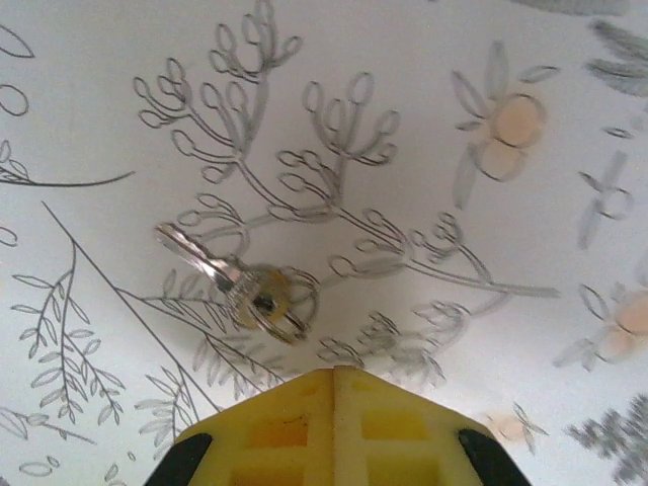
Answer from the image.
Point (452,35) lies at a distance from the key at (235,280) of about 6.8 centimetres.
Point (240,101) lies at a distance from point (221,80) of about 0.5 centimetres.
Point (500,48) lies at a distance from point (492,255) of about 4.3 centimetres.
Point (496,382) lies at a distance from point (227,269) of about 7.3 centimetres.
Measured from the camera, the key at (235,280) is 9.2 centimetres away.
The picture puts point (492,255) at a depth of 8.9 centimetres.
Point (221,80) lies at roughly 7.8 centimetres from the camera.
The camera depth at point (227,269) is 9.1 centimetres.
